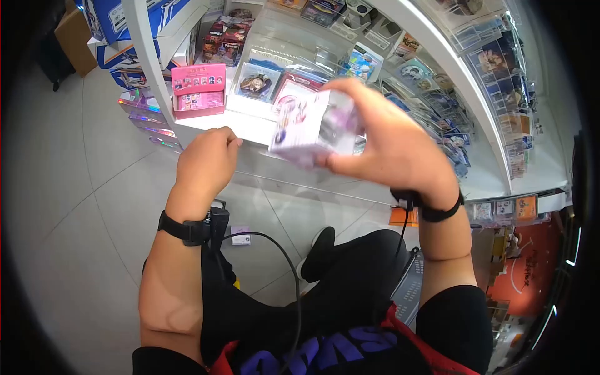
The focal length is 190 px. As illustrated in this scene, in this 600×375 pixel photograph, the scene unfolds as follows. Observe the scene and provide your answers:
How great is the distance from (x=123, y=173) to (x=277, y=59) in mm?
835

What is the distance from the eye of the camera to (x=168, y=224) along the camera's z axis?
0.700 feet

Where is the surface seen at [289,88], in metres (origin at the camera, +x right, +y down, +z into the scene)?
(-0.012, -0.206, 0.400)

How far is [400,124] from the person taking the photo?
16.7 cm

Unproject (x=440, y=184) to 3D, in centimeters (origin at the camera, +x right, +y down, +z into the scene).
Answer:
(16.1, 0.5, 16.8)

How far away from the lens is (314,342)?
0.218 meters

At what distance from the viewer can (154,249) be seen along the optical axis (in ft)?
0.672

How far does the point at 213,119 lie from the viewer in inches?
15.22

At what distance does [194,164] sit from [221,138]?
2.35 inches

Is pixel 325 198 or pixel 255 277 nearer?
pixel 255 277

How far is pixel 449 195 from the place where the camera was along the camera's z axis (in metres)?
0.172

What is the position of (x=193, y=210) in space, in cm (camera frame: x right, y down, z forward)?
(-13.5, 4.1, 22.7)

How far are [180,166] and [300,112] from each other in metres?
0.191

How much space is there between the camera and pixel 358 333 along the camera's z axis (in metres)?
0.234

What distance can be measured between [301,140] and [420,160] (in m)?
0.129

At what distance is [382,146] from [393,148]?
0.011 m

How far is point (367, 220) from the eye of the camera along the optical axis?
1085 millimetres

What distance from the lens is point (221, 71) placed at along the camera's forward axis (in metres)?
0.308

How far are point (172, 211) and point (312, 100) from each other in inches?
9.18

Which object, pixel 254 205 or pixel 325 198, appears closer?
pixel 254 205
